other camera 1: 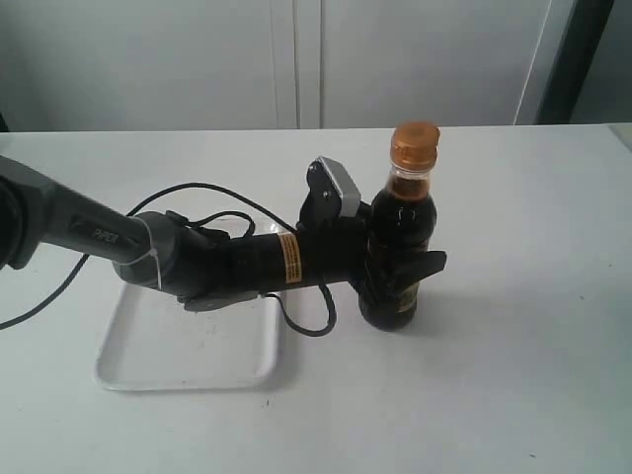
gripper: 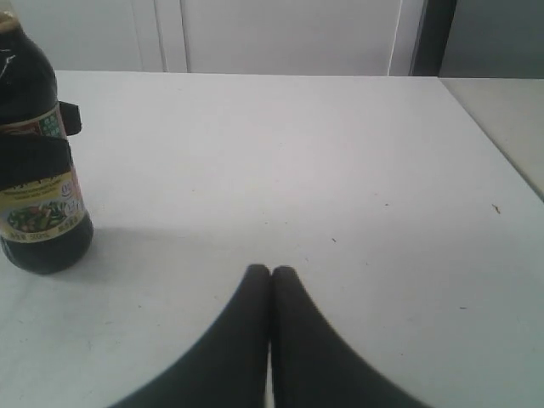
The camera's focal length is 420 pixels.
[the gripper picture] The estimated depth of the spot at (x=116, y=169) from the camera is 46.4 cm.
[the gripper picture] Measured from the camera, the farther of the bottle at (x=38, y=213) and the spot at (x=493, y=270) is the spot at (x=493, y=270).
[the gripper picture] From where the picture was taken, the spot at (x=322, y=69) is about 110.0 cm away.
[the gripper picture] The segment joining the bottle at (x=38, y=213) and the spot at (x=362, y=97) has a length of 47.3 cm.
